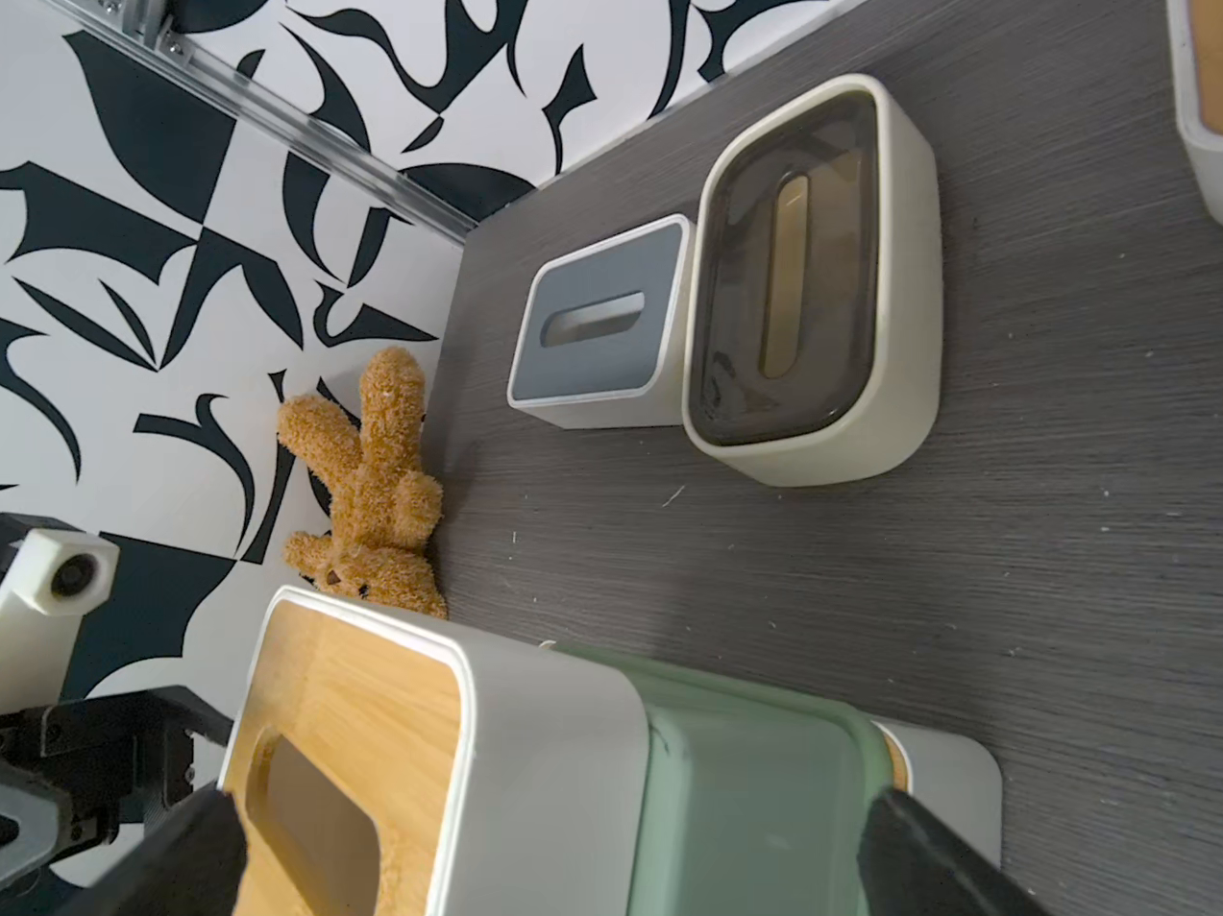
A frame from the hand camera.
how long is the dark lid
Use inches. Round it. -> 7 in
